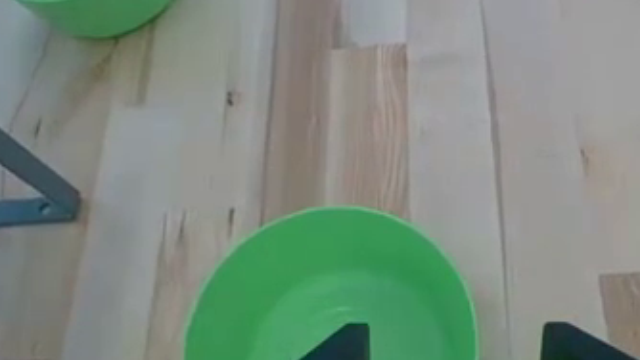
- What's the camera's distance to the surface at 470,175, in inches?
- 12 in
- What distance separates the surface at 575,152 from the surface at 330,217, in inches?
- 5 in
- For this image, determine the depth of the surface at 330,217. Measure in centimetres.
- 27 cm
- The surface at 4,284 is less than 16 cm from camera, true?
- no
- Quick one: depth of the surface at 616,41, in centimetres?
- 33 cm
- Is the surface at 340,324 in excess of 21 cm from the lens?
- yes
